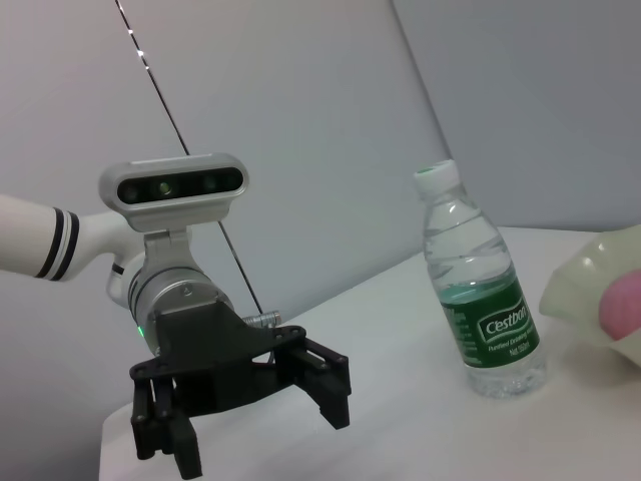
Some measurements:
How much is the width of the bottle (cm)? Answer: Around 5.8 cm across.
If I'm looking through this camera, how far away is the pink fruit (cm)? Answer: Depth: 40.6 cm.
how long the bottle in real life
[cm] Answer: 17.7 cm or so.
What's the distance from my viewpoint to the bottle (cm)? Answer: It's roughly 42.3 cm from the lens.
